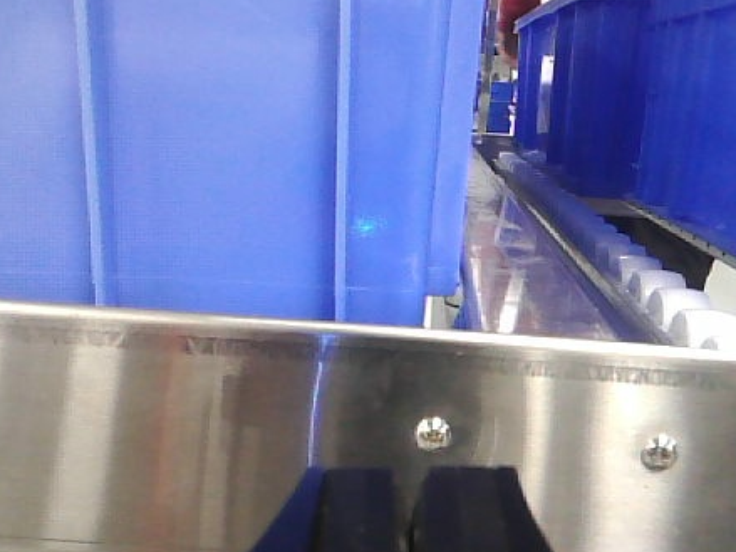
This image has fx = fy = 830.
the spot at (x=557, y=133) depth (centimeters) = 75.5
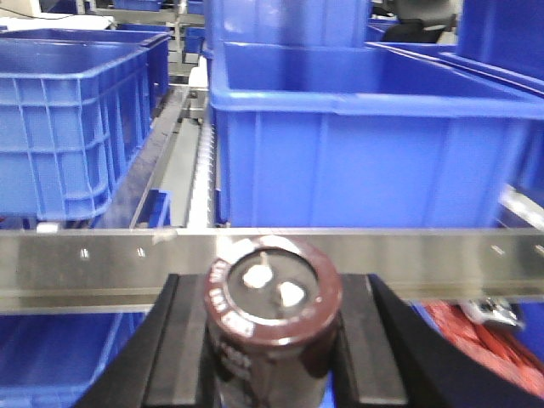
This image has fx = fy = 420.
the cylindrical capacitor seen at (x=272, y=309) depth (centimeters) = 8.7
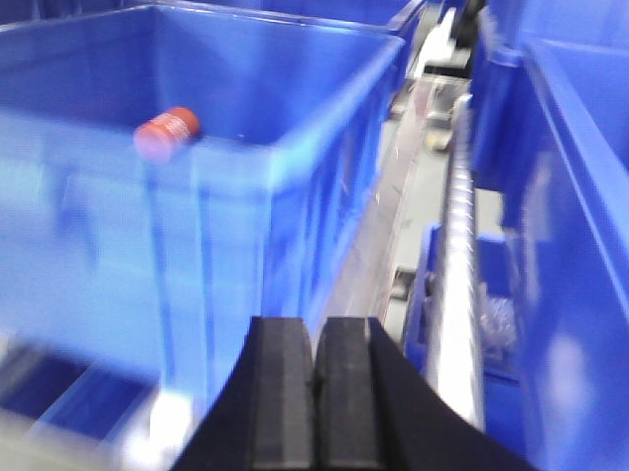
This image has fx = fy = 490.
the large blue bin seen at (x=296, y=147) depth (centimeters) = 22.3
